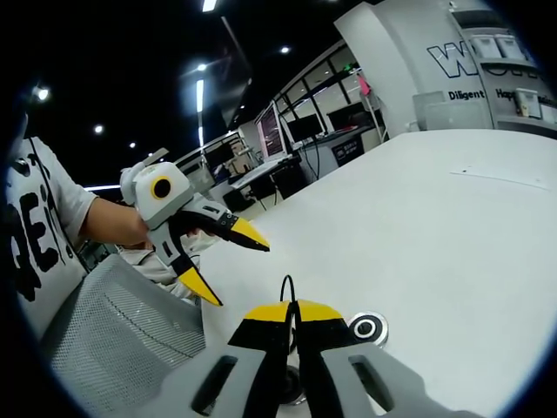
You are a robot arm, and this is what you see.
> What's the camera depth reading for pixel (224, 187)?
Roughly 3.70 metres from the viewpoint.
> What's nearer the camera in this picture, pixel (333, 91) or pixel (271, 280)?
Pixel (271, 280) is closest.
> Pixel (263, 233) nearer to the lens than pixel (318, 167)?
yes
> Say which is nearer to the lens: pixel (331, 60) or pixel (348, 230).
It's pixel (348, 230).
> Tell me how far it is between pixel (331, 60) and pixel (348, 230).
I'd say 3.95 metres.
